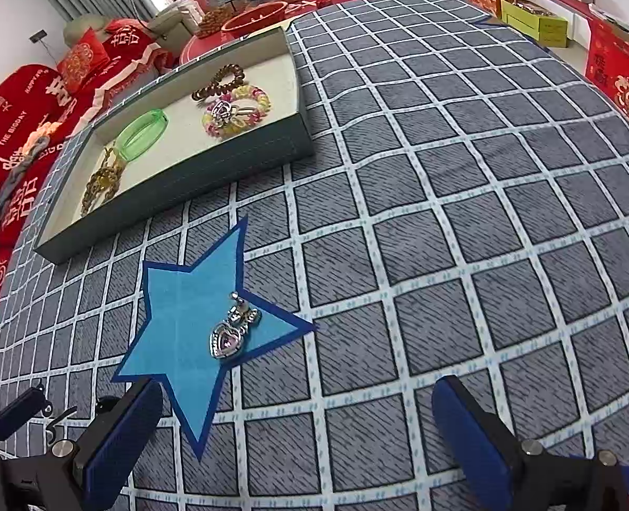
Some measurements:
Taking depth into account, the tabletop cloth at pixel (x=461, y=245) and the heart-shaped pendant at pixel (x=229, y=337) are 0.124 metres apart.
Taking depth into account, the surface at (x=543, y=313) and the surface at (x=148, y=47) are 2.432 metres apart.
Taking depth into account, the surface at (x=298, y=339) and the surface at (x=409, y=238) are 0.074 metres apart.
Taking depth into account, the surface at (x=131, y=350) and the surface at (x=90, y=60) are 2.297 metres apart.
